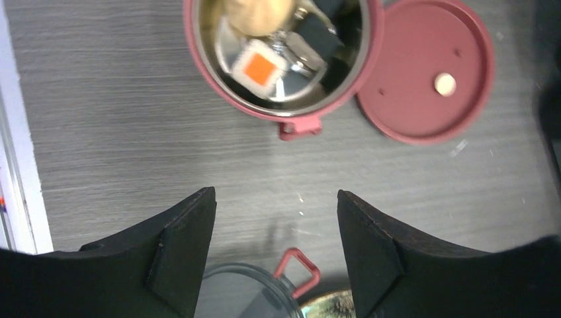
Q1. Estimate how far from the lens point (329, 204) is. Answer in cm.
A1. About 30.5 centimetres.

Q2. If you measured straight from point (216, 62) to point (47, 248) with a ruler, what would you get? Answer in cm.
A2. About 24.1 centimetres.

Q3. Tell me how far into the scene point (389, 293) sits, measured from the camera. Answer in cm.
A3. About 8.1 centimetres.

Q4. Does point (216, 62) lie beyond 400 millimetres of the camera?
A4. Nope.

